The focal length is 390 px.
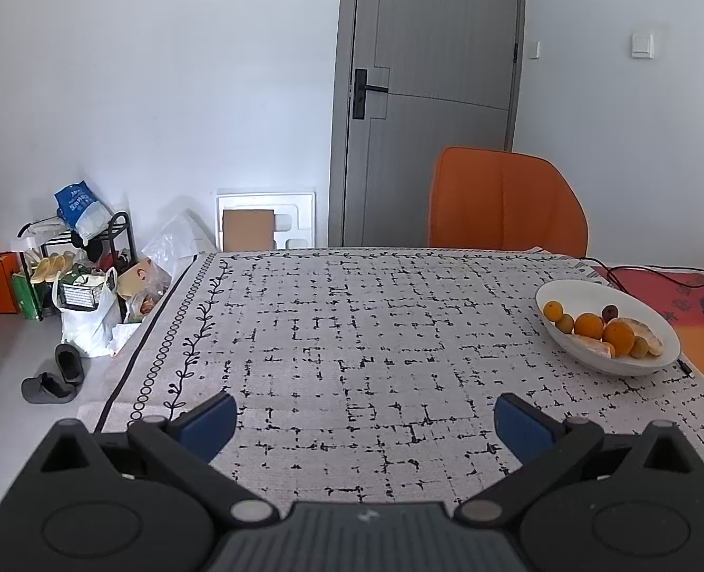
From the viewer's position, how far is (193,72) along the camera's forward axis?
1489mm

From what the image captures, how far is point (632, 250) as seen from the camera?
41.12 inches

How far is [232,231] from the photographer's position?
1.786 meters

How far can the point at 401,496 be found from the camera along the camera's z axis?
0.245 meters

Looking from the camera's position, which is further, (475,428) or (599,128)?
(599,128)

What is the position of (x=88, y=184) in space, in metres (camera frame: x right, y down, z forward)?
(-1.350, -0.530, 1.627)

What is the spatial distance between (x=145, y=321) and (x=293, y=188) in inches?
57.45

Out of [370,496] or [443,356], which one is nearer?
[370,496]

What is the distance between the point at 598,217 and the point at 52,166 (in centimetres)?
251.1

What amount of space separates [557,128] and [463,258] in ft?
3.941

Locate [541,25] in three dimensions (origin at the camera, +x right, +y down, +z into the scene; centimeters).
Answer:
(86.1, -123.2, 136.8)

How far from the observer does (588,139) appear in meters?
1.220

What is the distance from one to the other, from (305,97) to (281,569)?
181.9 cm

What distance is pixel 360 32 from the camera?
149.5 cm

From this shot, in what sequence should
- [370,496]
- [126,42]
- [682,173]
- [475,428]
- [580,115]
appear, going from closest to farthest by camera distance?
1. [370,496]
2. [475,428]
3. [682,173]
4. [580,115]
5. [126,42]

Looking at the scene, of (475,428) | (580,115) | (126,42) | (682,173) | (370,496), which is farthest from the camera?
(126,42)

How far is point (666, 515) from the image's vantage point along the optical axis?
4.2 cm

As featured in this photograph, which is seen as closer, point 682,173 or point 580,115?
point 682,173

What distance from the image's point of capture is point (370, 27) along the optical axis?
148.7cm

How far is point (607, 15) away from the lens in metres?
0.938

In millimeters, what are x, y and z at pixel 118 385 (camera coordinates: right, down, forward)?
(-228, 93, 324)

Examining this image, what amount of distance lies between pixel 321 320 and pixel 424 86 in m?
1.583

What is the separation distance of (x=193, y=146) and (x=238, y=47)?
1.665 ft
